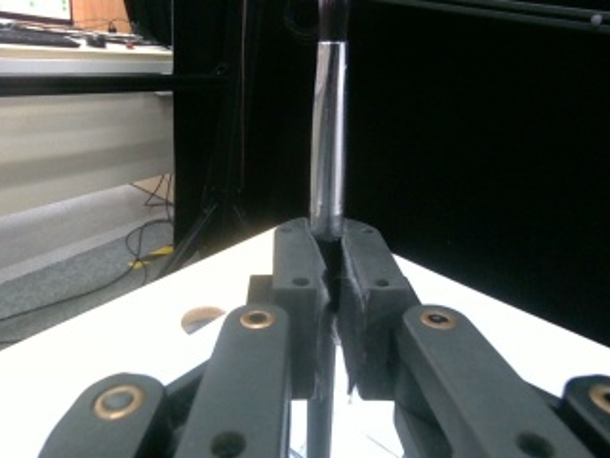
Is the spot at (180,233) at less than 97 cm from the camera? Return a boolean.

False

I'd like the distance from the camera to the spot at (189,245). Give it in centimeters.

148.6 cm.

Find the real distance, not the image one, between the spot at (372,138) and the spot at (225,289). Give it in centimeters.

91.7 cm.

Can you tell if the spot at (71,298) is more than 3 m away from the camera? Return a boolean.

False

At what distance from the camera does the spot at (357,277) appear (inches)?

3.3 in.

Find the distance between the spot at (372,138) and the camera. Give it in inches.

49.2 in.

